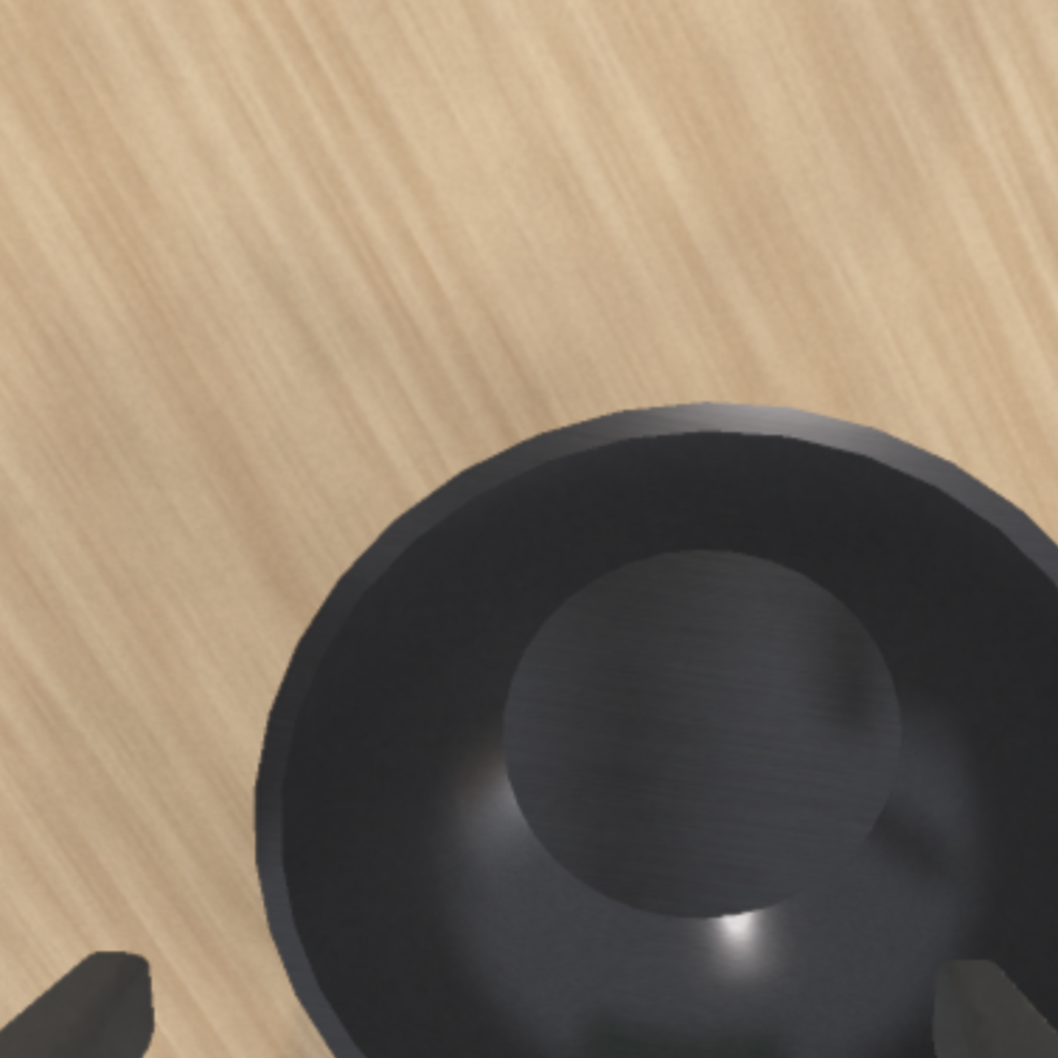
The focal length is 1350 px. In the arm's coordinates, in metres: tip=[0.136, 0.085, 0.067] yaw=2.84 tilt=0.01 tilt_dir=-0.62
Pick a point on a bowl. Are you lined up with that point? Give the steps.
Bowl: at (702, 801)
Where the gripper would land: (569, 817)
Offset right in the picture ≈ 0.018 m
Offset up in the picture ≈ 0.003 m
Picture right, in the arm's axes = (cos(yaw), sin(yaw)) = (cos(2.84), sin(2.84)) = (-0.955, 0.297)
Picture up, in the arm's axes = (-sin(yaw), cos(yaw)) = (-0.297, -0.955)
Move = offset right × picture right + offset up × picture up = 0.018 × (-0.955, 0.297) + 0.003 × (-0.297, -0.955) = (-0.018, 0.002) m
Target = tip + move = (0.136, 0.085) + (-0.018, 0.002) = (0.118, 0.087) m
Length of the move = √((-0.018)² + 0.002²) = 0.018 m
Lined up (within 0.02 m)? 0.018 < 0.02, so yes
